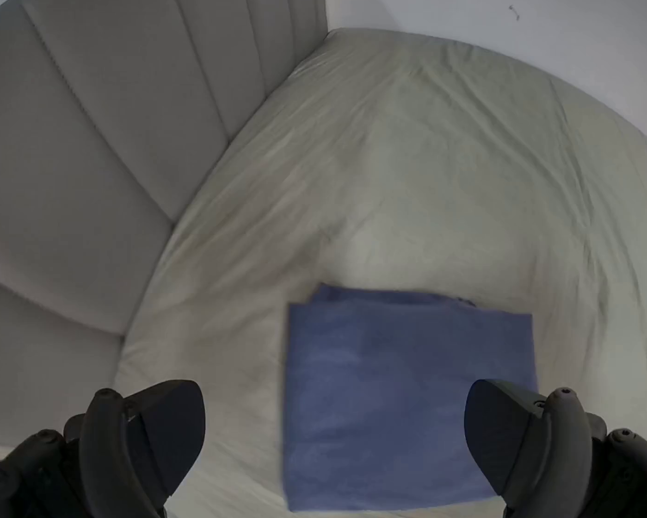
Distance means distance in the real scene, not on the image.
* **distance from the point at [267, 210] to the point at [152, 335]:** 7.7 in
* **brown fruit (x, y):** not in this picture
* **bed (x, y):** [443, 178]
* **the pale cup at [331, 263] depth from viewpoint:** not in view
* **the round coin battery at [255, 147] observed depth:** can't see any round coin battery
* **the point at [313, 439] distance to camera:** 7.7 in
